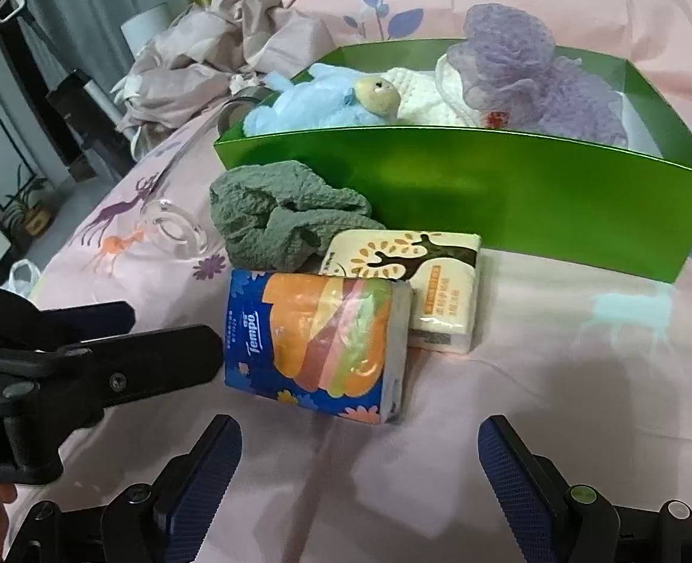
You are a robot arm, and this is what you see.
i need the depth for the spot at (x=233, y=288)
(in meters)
The spot at (x=233, y=288) sits about 0.148 m away.
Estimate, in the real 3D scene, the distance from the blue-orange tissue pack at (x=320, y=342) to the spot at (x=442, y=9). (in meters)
Around 0.500 m.
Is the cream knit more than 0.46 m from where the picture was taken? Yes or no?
no
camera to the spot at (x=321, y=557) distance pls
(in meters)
0.103 m.
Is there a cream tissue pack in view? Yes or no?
yes
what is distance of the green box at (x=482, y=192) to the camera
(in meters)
The camera is 0.162 m from the green box at (x=482, y=192).
